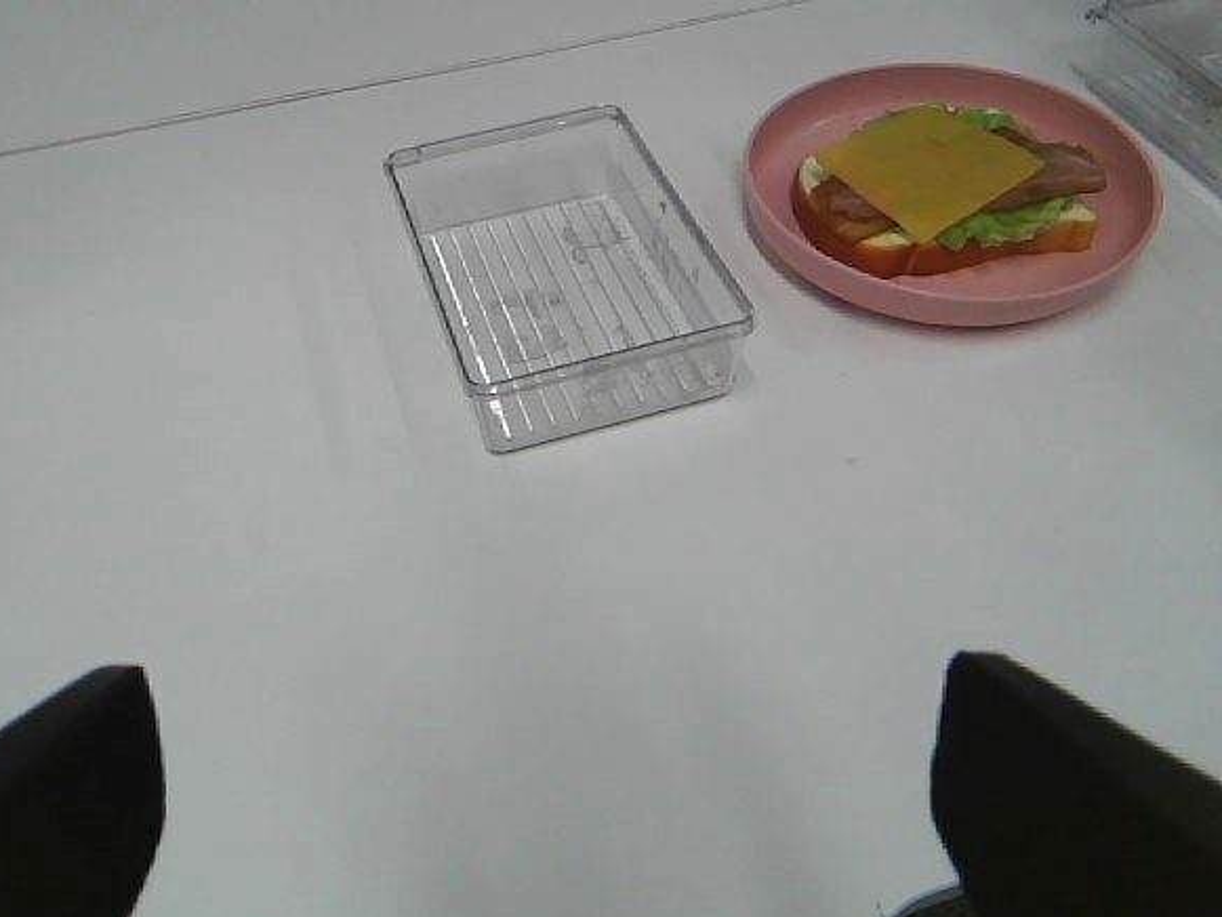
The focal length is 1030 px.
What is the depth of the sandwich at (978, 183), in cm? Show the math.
Physical size ≈ 15.7 cm
Edge pixels: (793, 204), (1102, 170)
Apparent size = √((1102 - 793)² + (204 - 170)²) = 311 px
Depth = focal length × physical size / apparent size = 1030 × 15.7 / 311 = 52.0 cm
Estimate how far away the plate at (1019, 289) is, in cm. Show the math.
Physical size ≈ 20.5 cm
Edge pixels: (745, 194), (1159, 194)
Apparent size = 1159 - 745 = 414 px
Depth = focal length × physical size / apparent size = 1030 × 20.5 / 414 = 51.0 cm
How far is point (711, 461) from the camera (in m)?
0.47
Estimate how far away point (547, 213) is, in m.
0.59
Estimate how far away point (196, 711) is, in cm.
39.6
